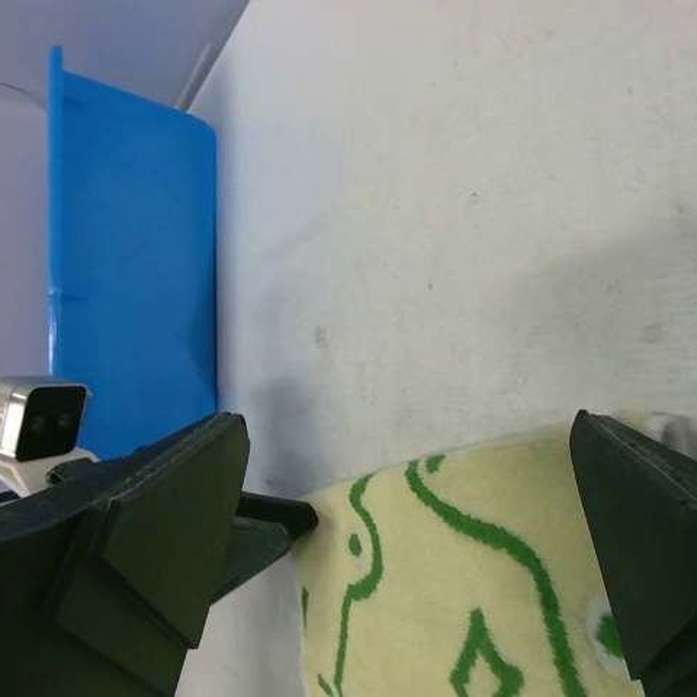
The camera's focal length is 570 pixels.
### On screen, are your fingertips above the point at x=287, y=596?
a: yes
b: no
a

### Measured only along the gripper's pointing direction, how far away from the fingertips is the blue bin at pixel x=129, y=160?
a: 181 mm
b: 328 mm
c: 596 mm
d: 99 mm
b

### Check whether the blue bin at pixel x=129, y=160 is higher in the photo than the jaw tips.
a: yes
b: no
a

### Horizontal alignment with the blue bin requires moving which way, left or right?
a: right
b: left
b

